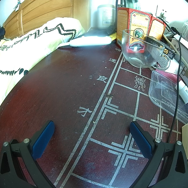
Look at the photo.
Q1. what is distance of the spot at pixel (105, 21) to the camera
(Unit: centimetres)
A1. 33.4

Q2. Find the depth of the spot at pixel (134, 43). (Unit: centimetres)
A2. 15.4

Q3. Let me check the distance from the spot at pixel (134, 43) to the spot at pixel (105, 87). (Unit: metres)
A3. 0.115

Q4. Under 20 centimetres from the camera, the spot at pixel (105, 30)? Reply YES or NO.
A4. NO.

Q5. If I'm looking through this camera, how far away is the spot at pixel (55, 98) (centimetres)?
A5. 14.7

